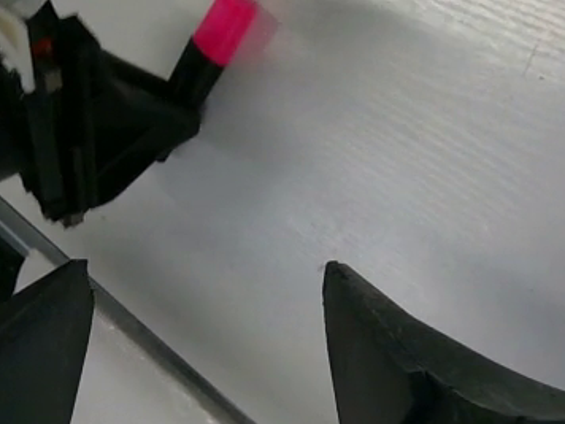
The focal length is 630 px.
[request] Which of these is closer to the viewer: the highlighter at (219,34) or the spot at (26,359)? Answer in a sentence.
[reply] The spot at (26,359) sits closer.
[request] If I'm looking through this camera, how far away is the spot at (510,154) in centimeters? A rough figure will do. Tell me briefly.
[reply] Estimated at 27 centimeters.
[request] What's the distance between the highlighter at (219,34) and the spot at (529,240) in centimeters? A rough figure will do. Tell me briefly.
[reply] Looks like 18 centimeters.
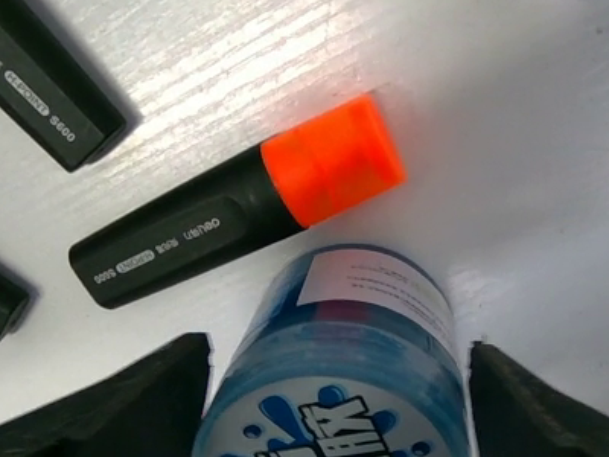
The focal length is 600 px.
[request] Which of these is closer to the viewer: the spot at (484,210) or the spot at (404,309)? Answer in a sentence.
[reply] The spot at (404,309) sits closer.
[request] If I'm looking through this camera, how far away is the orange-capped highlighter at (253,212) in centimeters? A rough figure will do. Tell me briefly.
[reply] Estimated at 17 centimeters.
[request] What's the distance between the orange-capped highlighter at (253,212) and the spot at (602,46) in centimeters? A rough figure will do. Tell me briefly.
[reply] Looks like 10 centimeters.
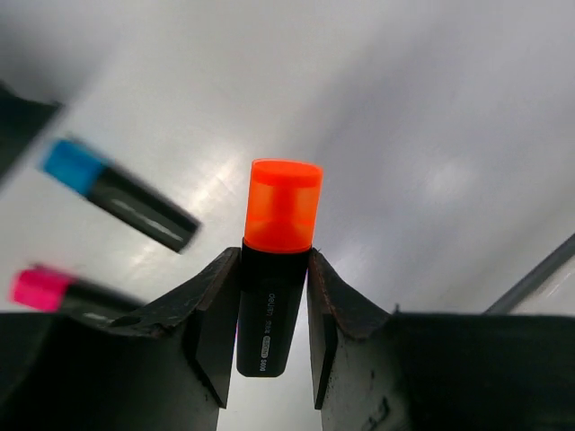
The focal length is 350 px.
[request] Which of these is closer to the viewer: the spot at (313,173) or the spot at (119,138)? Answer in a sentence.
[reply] The spot at (313,173) sits closer.
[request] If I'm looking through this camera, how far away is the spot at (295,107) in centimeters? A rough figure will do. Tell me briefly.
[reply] Estimated at 24 centimeters.
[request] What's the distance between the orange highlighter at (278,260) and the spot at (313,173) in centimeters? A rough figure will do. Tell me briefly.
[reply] Looks like 3 centimeters.
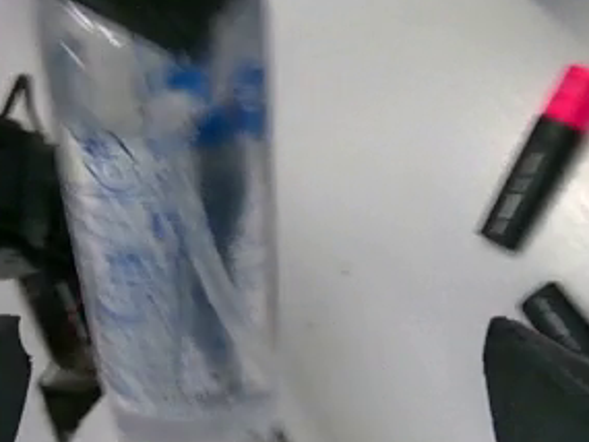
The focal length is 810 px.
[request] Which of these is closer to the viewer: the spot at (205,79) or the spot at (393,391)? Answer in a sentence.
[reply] The spot at (205,79) sits closer.
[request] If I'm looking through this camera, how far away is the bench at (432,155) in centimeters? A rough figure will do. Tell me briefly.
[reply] Estimated at 48 centimeters.
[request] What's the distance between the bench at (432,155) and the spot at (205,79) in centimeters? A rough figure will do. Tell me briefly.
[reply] Looks like 38 centimeters.
